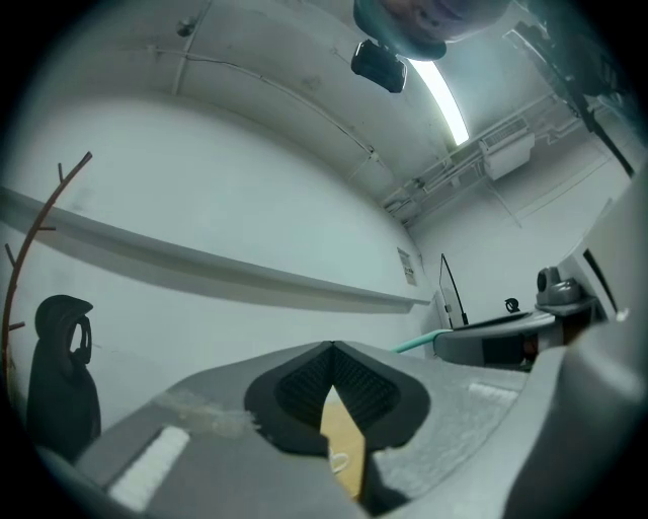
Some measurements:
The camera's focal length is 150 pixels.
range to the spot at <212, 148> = 75 centimeters
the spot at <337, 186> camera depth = 160 centimeters
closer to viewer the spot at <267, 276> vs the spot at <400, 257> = the spot at <267, 276>
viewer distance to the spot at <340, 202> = 146 centimeters
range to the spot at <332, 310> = 102 centimeters
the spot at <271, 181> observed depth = 97 centimeters
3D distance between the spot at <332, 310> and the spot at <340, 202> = 103 centimeters
